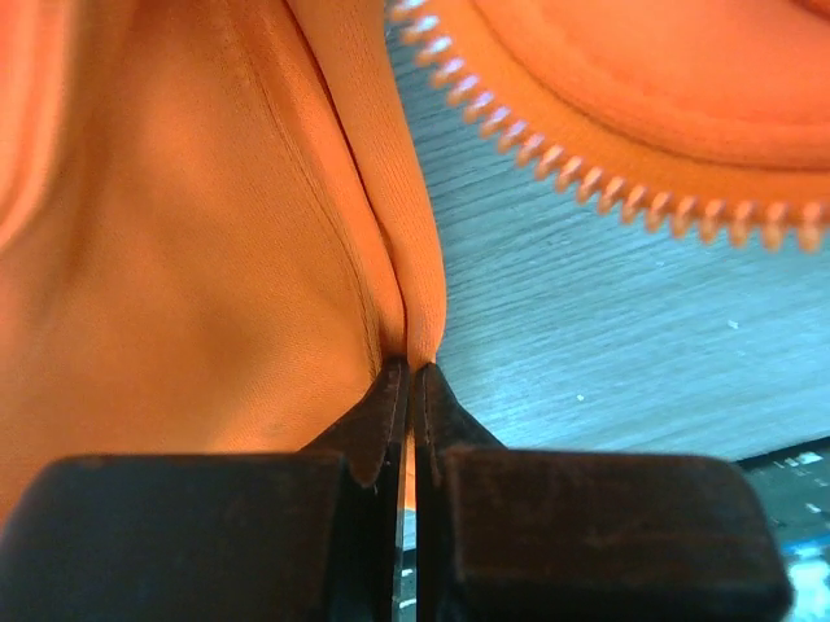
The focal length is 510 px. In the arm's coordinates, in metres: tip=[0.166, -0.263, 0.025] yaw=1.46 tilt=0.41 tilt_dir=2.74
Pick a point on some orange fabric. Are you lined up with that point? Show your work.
Orange fabric: at (221, 253)
Where the gripper would land: (403, 347)
Error right in the image ≈ -0.049 m
Error up in the image ≈ 0.035 m
Image right, in the arm's axes = (cos(yaw), sin(yaw)) = (cos(1.46), sin(1.46)) = (0.111, 0.994)
Image up, in the arm's axes = (-sin(yaw), cos(yaw)) = (-0.994, 0.111)
Move = error right × image right + error up × image up = -0.049 × (0.111, 0.994) + 0.035 × (-0.994, 0.111) = (-0.040, -0.045) m
New position = tip + move = (0.166, -0.263) + (-0.040, -0.045) = (0.126, -0.308) m
Distance to move = √((-0.040)² + (-0.045)²) = 0.060 m
Lined up (within 0.02 m)? 0.060 ≥ 0.02, so no
